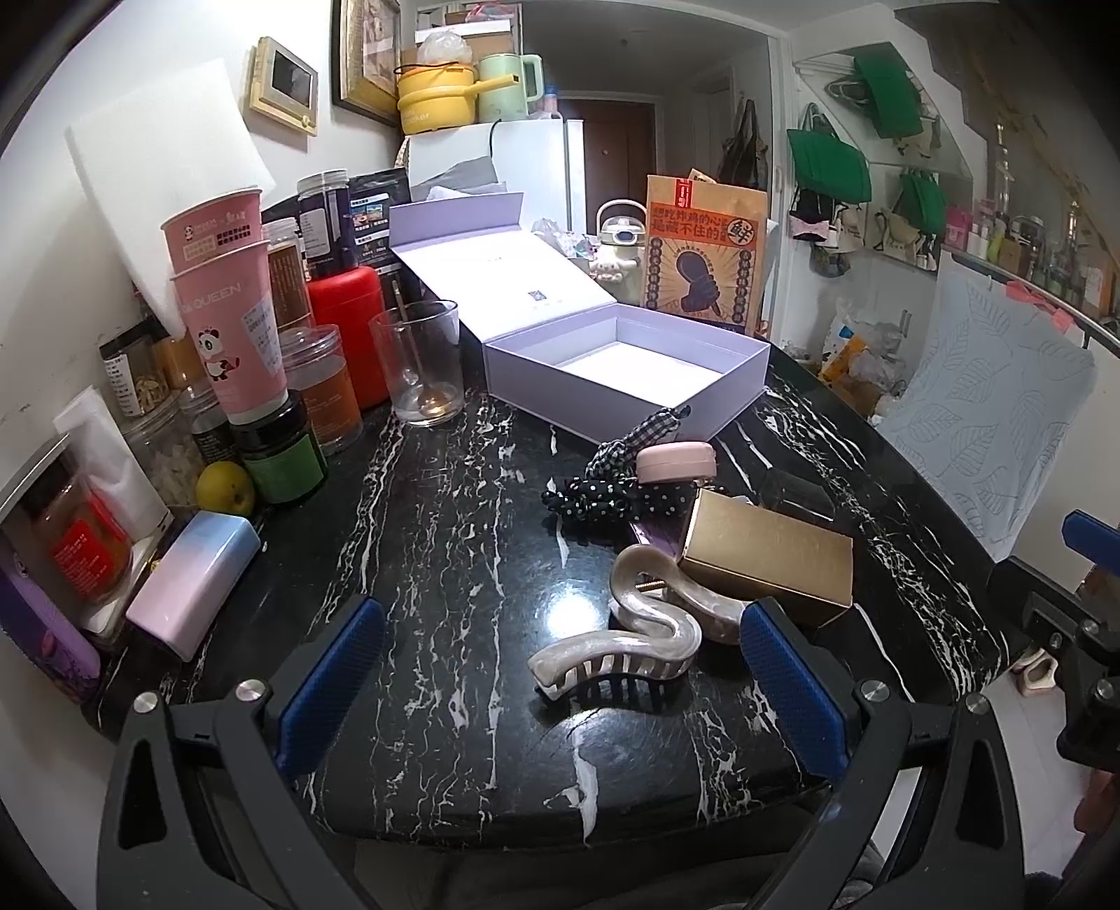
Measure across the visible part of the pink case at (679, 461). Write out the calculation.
Real span: about 4.7 cm
Edge pixels: (636, 465), (715, 458)
Span in the image = sqrt((715 - 636)^2 + (465 - 458)^2) = 79 px
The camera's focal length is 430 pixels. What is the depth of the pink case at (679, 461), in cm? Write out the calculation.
Distance from the camera = focal length * real span / span in the image = 430 * 4.7 / 79 = 25.6 cm
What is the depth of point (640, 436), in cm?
25.7
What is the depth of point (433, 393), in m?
0.386
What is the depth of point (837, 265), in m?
1.725
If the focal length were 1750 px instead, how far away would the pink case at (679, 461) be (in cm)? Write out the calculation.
Distance from the camera = focal length * real span / span in the image = 1750 * 4.7 / 79 = 104.1 cm
